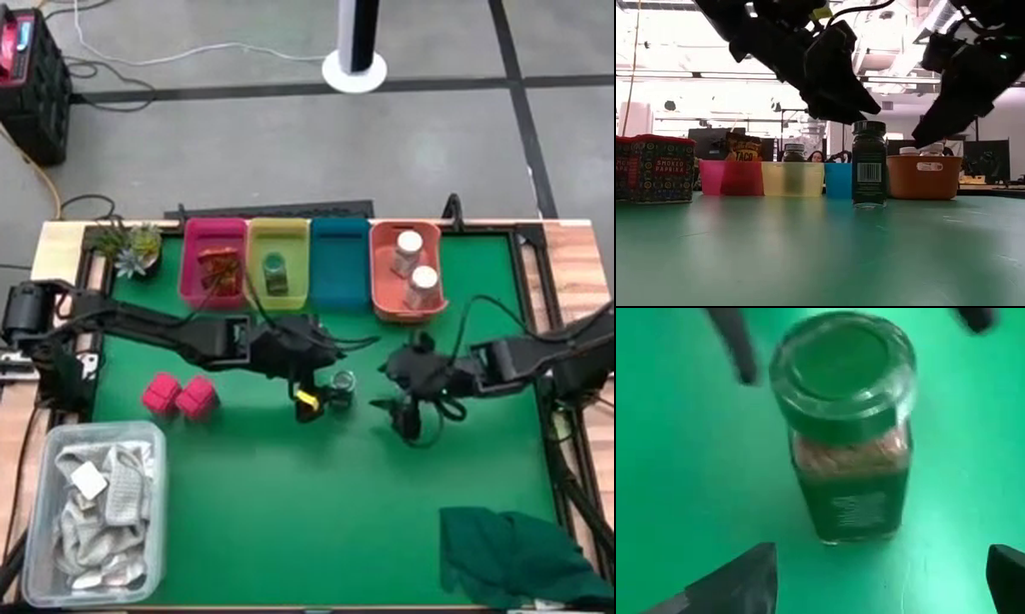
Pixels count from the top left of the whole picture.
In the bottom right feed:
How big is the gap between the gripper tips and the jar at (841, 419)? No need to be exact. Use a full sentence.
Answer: Right now, the jar at (841, 419) is 4cm from the gripper tips.
